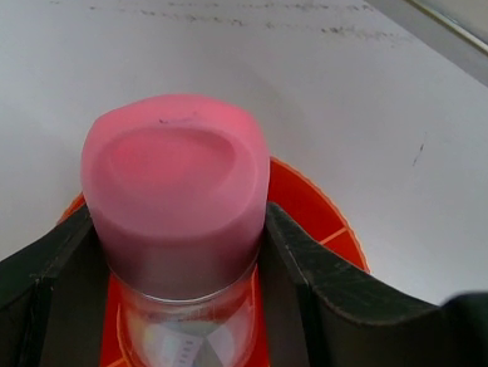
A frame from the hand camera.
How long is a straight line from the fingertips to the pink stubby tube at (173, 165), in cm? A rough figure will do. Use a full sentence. The distance separating the pink stubby tube at (173, 165) from the fingertips is 4 cm.
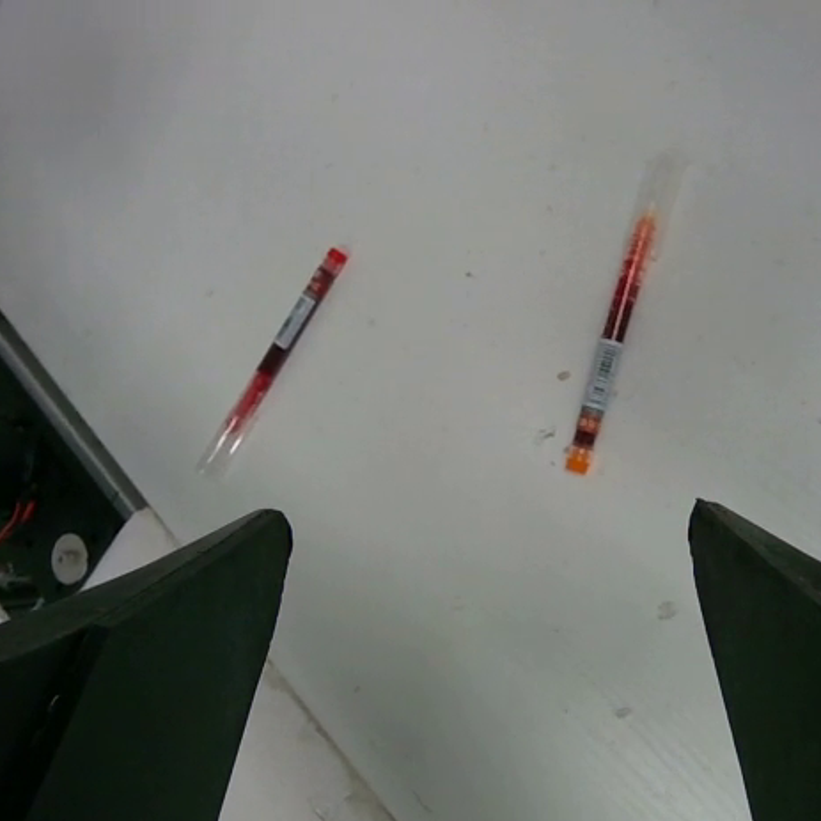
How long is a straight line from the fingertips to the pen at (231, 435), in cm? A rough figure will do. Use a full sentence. The distance separating the pen at (231, 435) from the fingertips is 27 cm.
